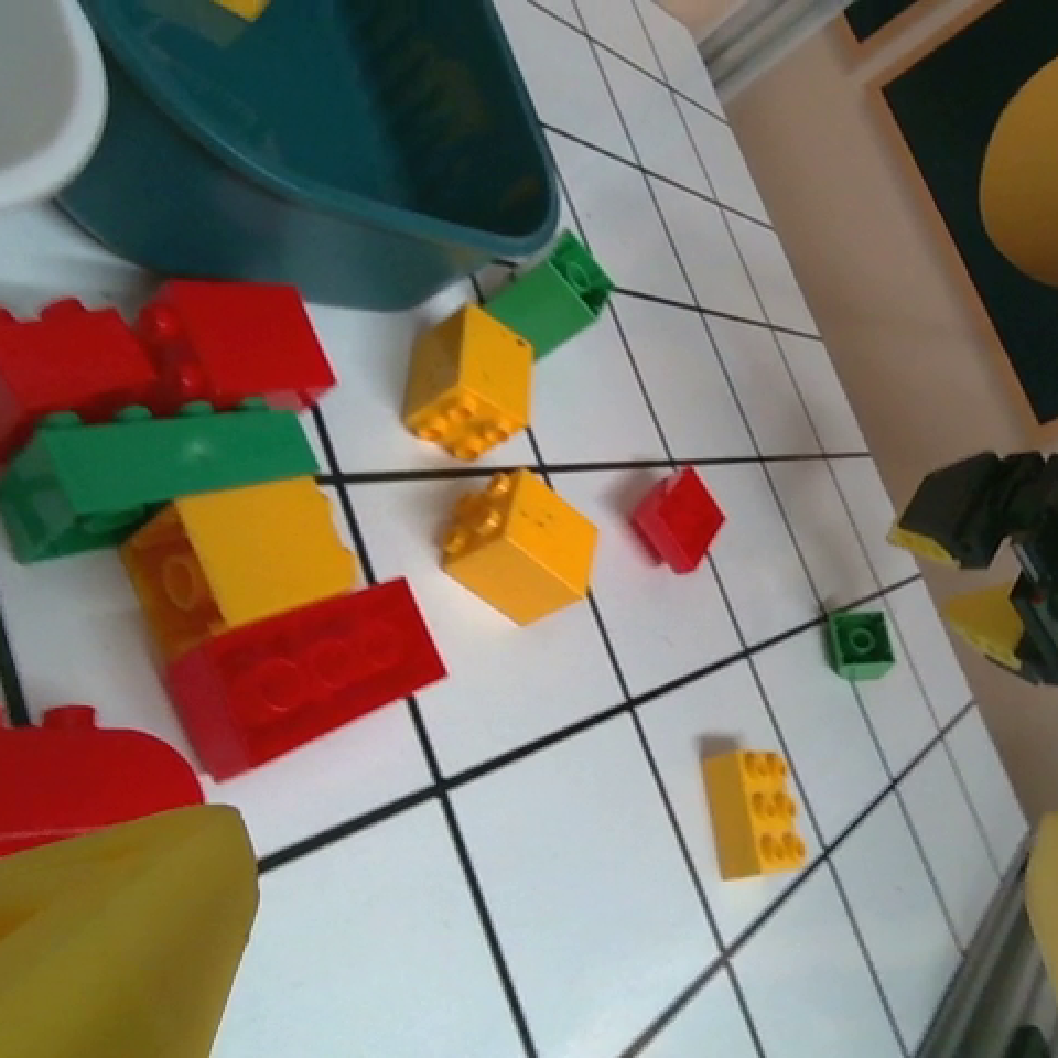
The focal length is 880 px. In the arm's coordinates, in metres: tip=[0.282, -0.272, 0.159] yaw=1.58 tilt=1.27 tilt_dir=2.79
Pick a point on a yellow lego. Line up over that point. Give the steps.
Yellow lego: pixel (516, 545)
Going straight down, the gripper lands at: (76, 1000)
Offset right in the picture ≈ 0.071 m
Offset up in the picture ≈ 0.135 m
Picture right, in the arm's axes = (cos(yaw), sin(yaw)) = (cos(1.58), sin(1.58)) = (-0.009, 1.000)
Picture up, in the arm's axes = (-sin(yaw), cos(yaw)) = (-1.000, -0.009)
Move = offset right · picture right + offset up · picture up = 0.071 · (-0.009, 1.000) + 0.135 · (-1.000, -0.009) = (-0.136, 0.070) m
Target = tip + move = (0.282, -0.272) + (-0.136, 0.070) = (0.146, -0.202) m
Length of the move = √((-0.136)² + 0.070²) = 0.153 m
Already lined up (within 0.02 m)? 0.153 ≥ 0.02, so no
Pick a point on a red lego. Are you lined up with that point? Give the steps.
Red lego: pixel (267, 684)
Going straight down, the gripper lands at: (76, 1000)
Offset right in the picture ≈ 0.010 m
Offset up in the picture ≈ 0.066 m
Picture right, in the arm's axes = (cos(yaw), sin(yaw)) = (cos(1.58), sin(1.58)) = (-0.009, 1.000)
Picture up, in the arm's axes = (-sin(yaw), cos(yaw)) = (-1.000, -0.009)
Move = offset right · picture right + offset up · picture up = 0.010 · (-0.009, 1.000) + 0.066 · (-1.000, -0.009) = (-0.066, 0.009) m
Target = tip + move = (0.282, -0.272) + (-0.066, 0.009) = (0.216, -0.263) m
Length of the move = √((-0.066)² + 0.009²) = 0.067 m
Lined up (within 0.02 m)? 0.067 ≥ 0.02, so no
